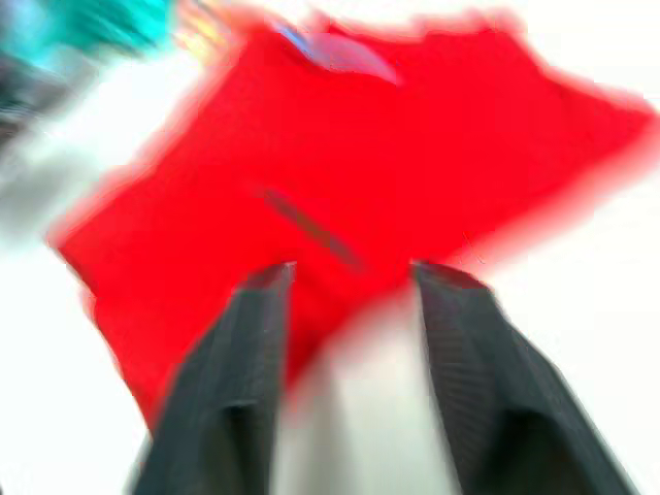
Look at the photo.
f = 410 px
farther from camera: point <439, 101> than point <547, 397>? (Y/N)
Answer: Y
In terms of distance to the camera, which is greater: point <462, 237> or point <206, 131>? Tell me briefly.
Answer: Looks like point <206, 131>.
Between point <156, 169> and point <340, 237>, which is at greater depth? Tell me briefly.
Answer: The farther one is point <156, 169>.
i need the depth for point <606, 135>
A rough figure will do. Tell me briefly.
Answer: 16 cm from the camera.
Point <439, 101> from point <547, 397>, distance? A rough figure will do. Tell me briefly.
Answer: Approximately 16 cm.
